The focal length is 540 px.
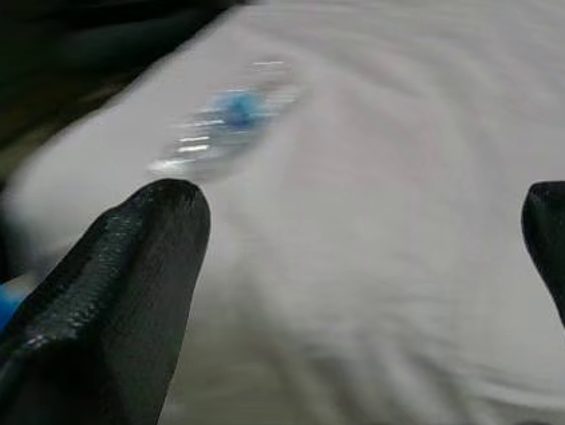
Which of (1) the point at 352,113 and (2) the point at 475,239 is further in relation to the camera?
(1) the point at 352,113

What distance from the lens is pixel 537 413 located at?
0.330 meters

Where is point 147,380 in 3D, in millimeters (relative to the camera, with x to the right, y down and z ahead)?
(-17, 22, 76)

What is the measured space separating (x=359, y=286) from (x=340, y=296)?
0.016 metres

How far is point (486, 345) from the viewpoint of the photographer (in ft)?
1.172

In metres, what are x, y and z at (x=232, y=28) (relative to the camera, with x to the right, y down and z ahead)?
(-0.074, -0.271, 0.790)

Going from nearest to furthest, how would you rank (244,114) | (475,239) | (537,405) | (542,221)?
1. (542,221)
2. (537,405)
3. (475,239)
4. (244,114)

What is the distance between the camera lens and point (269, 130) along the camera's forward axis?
0.559 metres

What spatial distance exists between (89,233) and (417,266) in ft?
1.168

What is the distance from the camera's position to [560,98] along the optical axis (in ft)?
1.682

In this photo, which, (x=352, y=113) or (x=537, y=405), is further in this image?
(x=352, y=113)

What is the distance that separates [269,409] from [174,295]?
0.369m

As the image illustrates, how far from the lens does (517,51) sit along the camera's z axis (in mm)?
588

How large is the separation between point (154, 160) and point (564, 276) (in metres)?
0.512

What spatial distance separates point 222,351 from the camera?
43.8 centimetres

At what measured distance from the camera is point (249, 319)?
1.396ft

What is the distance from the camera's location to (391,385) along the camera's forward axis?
37.4cm

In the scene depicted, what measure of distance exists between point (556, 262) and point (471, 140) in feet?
1.405

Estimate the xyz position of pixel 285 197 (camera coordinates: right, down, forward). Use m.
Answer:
(0.004, -0.014, 0.487)

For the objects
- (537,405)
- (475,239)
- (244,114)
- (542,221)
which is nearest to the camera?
(542,221)

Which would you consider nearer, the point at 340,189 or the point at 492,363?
the point at 492,363

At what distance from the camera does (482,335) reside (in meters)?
0.362

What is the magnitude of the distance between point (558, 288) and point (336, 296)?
1.073 feet
